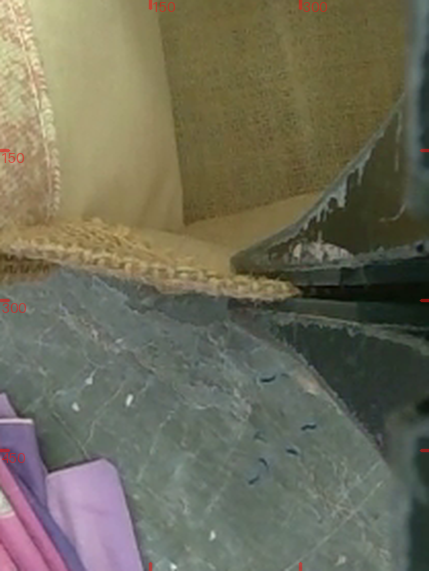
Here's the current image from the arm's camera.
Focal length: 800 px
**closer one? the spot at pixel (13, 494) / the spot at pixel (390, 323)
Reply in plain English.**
The spot at pixel (390, 323) is closer.

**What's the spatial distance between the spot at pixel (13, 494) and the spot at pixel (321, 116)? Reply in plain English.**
My estimate is 21.7 cm.

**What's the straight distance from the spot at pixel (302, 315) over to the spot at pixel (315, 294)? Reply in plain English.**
Roughly 0.4 cm in a straight line.

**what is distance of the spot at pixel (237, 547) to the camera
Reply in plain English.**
37.0 cm from the camera.

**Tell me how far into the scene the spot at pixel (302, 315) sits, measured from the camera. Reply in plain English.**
10.8 cm.

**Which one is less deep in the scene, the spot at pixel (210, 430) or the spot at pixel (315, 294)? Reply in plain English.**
That would be the spot at pixel (315, 294).

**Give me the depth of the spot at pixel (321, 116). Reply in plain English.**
35.8 cm.

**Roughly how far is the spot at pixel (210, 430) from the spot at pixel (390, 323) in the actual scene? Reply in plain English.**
roughly 29.6 cm

